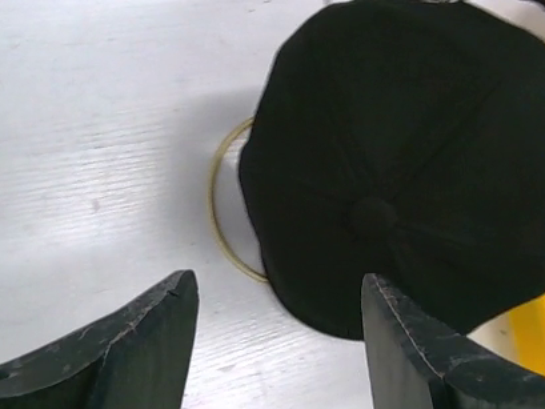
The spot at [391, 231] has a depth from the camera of 193 millimeters.
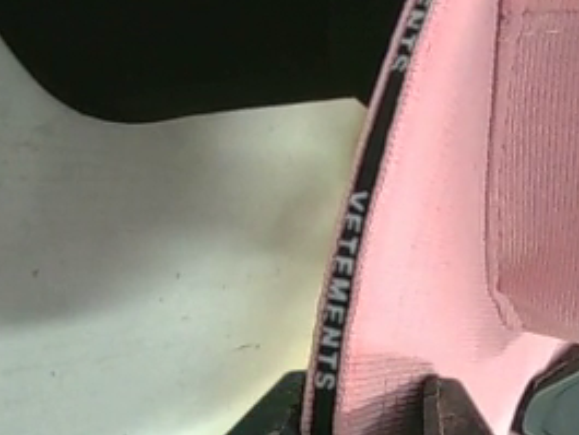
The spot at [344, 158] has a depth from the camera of 410 millimeters.
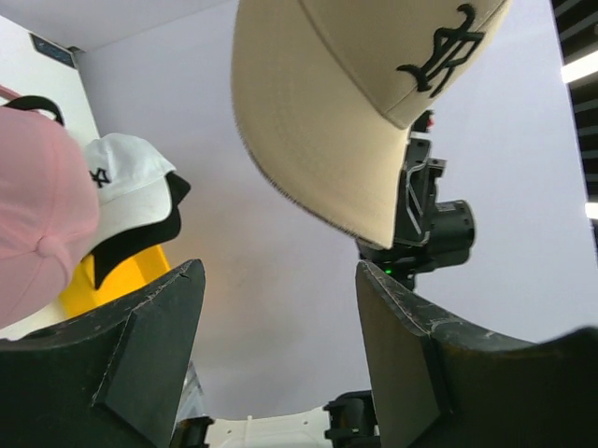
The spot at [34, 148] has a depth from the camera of 249 millimeters.
